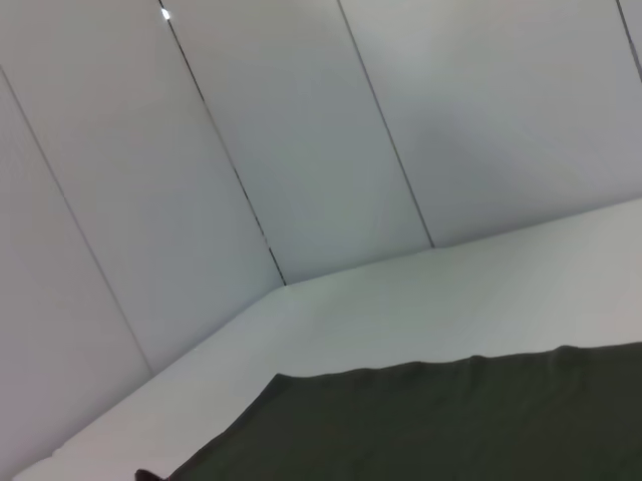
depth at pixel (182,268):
1.173 metres
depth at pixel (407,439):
0.512 metres
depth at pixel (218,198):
1.279 metres
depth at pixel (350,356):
0.760 metres
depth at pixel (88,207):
1.047 metres
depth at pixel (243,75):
1.213 metres
